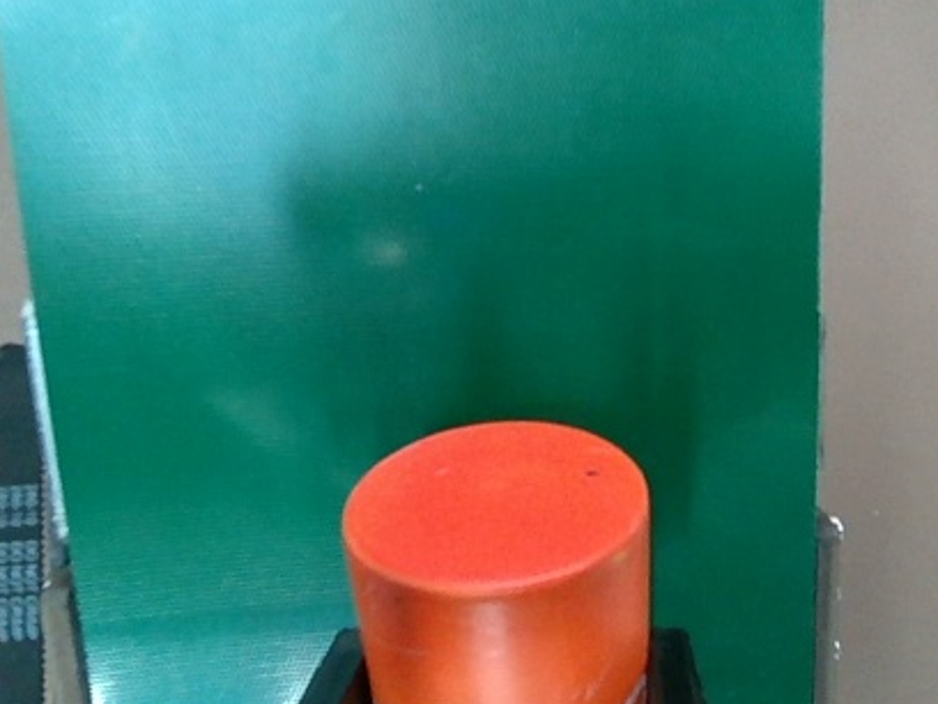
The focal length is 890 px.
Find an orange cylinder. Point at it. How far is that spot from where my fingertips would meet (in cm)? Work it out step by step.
Where the fingertips would meet: pixel (514, 676), depth ≈ 16.4 cm
Orange cylinder: pixel (495, 537), depth ≈ 12.1 cm
Forward = object depth - fingertip depth = 12.1 - 16.4 = -4.3 cm
Right of the fingertips ≈ 0.0 cm
Down from the fingertips ≈ -3.5 cm
Total distance = √(forward² + right² + down²) = √((-4.3)² + 0.0² + (-3.5)²) = 5.5 cm
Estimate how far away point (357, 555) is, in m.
0.12
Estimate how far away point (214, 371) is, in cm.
16.7
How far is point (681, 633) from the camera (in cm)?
15.6
